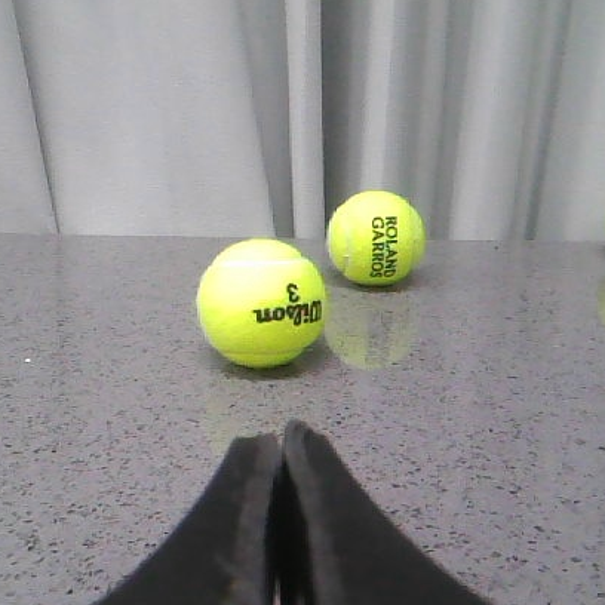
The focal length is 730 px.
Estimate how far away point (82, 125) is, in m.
0.62
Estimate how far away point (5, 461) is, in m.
0.30
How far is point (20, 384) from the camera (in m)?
0.38
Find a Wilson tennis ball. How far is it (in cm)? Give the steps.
Position in the image: (263, 295)
Edges: (196, 303), (324, 303)
Size in the image = 324 - 196 = 128 px
Actual size ≈ 6.5 cm
Depth = focal length · actual size / size in the image = 730 · 6.5 / 128 = 37.1 cm
